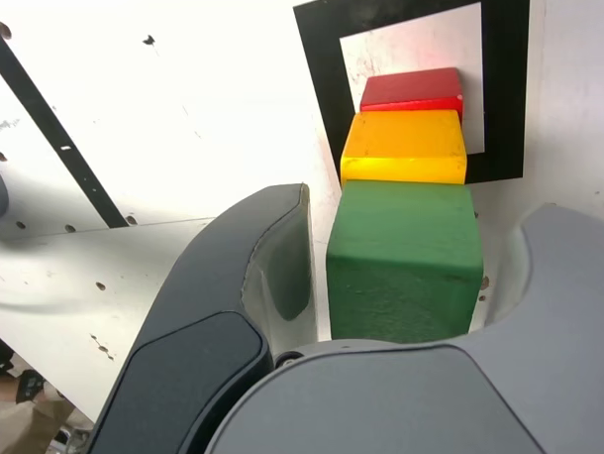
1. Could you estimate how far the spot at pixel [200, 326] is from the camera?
7.4 centimetres.
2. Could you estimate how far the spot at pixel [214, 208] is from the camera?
26.4 centimetres.
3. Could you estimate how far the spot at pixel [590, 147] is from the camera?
18.4 centimetres.
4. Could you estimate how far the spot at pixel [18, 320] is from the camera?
43.6 centimetres.
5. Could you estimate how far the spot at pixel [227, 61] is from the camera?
20.0 centimetres.
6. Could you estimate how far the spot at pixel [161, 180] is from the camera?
25.9 centimetres.
